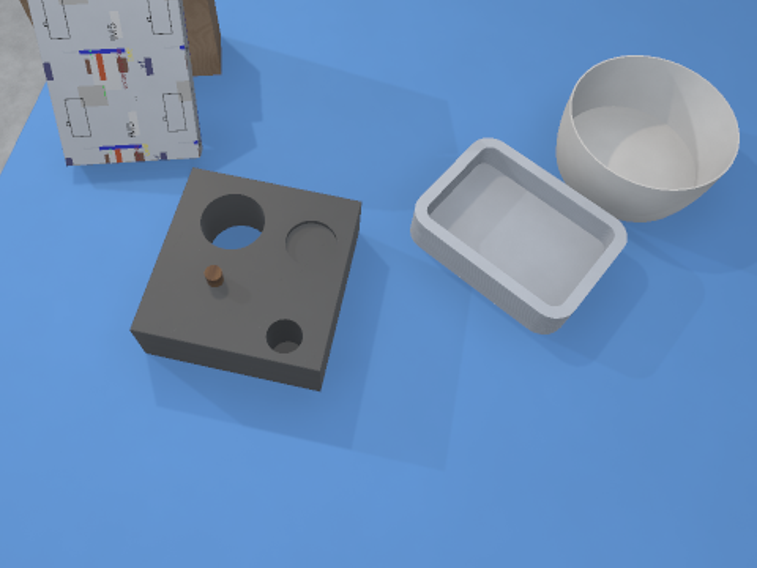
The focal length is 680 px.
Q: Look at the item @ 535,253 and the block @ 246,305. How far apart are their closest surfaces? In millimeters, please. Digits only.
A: 40
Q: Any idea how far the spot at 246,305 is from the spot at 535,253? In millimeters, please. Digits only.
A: 221
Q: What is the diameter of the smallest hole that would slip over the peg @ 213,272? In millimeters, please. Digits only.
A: 11
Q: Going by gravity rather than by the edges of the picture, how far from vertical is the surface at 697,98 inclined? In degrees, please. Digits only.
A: 3
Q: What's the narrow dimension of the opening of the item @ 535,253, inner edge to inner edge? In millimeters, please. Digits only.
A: 84
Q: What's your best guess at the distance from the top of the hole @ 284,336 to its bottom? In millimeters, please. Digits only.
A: 43
